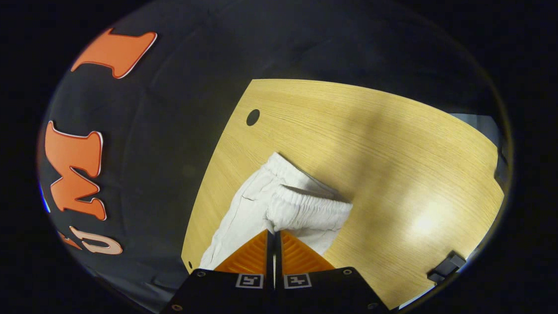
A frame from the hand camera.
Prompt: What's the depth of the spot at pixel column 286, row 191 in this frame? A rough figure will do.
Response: 16cm.

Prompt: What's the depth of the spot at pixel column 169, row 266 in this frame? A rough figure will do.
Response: 50cm.

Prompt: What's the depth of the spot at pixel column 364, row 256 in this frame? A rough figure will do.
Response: 16cm.

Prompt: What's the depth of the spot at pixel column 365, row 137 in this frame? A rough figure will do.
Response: 23cm.

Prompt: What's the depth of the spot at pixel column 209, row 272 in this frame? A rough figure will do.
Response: 6cm.

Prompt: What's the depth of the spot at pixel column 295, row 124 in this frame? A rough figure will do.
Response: 33cm.

